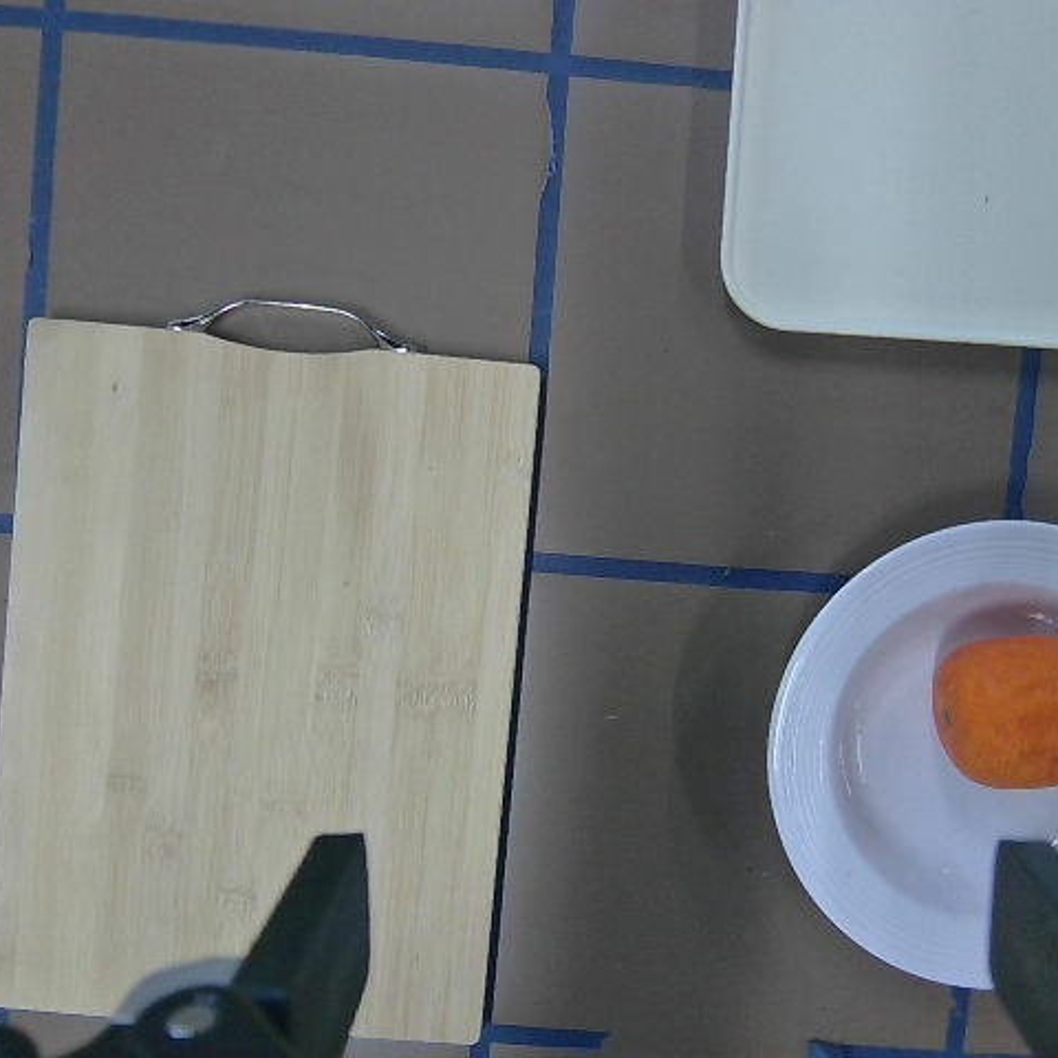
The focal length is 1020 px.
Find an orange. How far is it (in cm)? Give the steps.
Pixel: (1021, 706)
Opposite edges: (1022, 635), (1022, 787)
Apparent size = 787 - 635 = 152 px
Actual size ≈ 6.8 cm
Distance = focal length · actual size / apparent size = 1020 · 6.8 / 152 = 45.6 cm
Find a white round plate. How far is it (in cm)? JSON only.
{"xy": [889, 832], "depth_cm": 50.9}
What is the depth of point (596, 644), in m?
0.513
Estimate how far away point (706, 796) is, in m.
0.519
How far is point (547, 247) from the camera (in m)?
0.500
